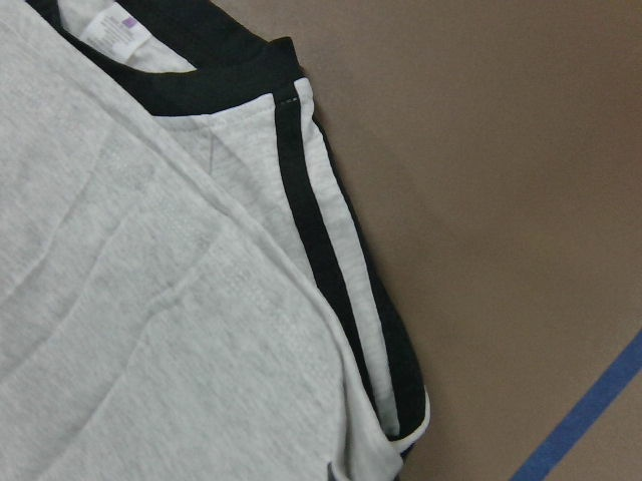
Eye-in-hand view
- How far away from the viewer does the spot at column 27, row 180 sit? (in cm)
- Somewhere near 21.9 cm.
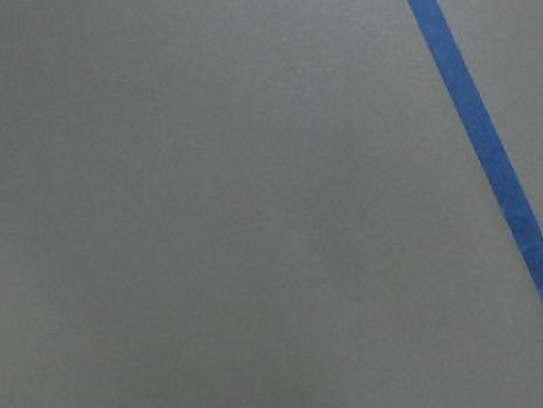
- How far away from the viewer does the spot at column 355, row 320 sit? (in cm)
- Somewhere near 26.1 cm.
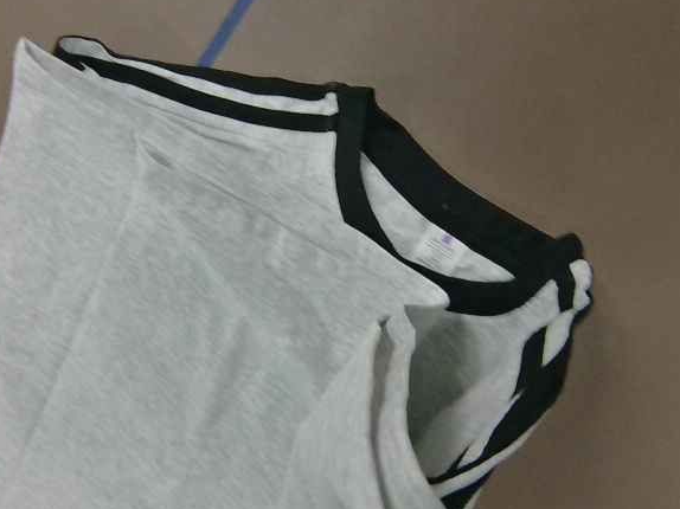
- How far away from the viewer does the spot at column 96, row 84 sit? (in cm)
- Somewhere near 36.9 cm.
